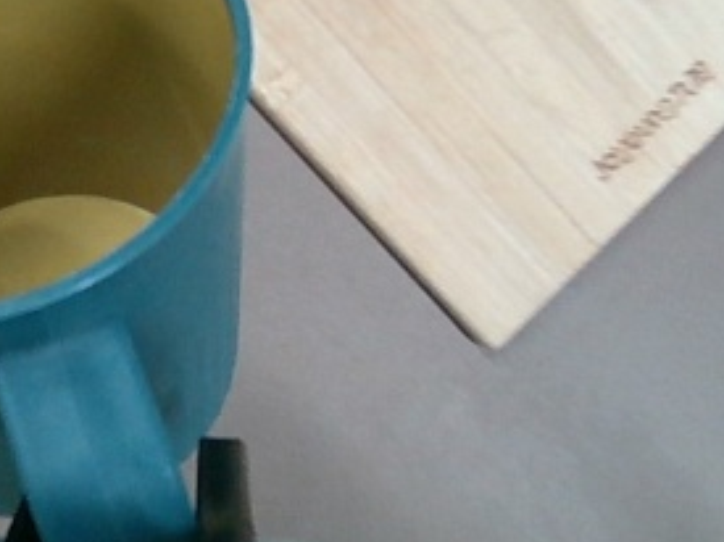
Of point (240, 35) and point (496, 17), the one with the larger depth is point (496, 17).
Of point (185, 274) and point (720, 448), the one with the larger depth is point (720, 448).
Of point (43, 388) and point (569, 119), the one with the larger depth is point (569, 119).
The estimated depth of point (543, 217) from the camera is 454 millimetres.
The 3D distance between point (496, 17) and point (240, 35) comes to 322 millimetres.
